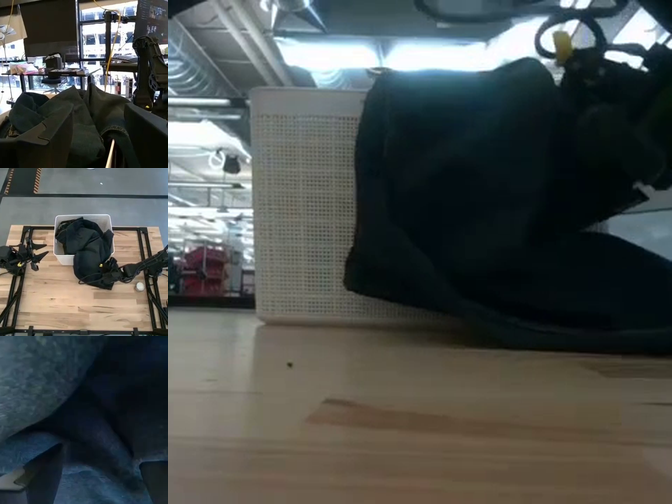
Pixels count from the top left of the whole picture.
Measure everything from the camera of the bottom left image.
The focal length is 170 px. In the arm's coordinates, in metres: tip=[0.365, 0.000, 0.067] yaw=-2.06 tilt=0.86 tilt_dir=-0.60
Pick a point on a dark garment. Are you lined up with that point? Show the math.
Dark garment: pixel (96, 446)
Where the gripper would land if it went straight down: (100, 457)
Error right in the image: about -0.003 m
Error up in the image: about 0.008 m
Image right, in the arm's axes = (cos(yaw), sin(yaw)) = (cos(-2.06), sin(-2.06)) = (-0.470, -0.883)
Image up, in the arm's axes = (-sin(yaw), cos(yaw)) = (0.883, -0.470)
Move = error right * image right + error up * image up = -0.003 * (-0.470, -0.883) + 0.008 * (0.883, -0.470) = (0.008, -0.001) m
Goal = tip + move = (0.365, 0.000) + (0.008, -0.001) = (0.373, -0.001) m
Length of the move = sqrt(0.008^2 + (-0.001)^2) = 0.008 m
Lined up (within 0.02 m)? 0.008 < 0.02, so yes
